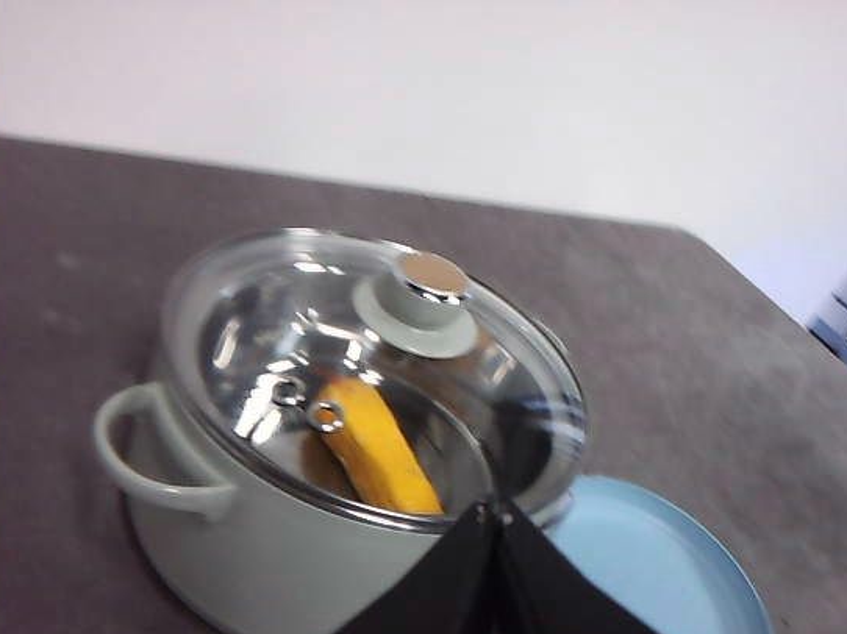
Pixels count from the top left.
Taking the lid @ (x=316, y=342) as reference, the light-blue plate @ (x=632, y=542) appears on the right side in the photo.
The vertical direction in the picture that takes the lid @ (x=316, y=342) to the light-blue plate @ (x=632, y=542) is down.
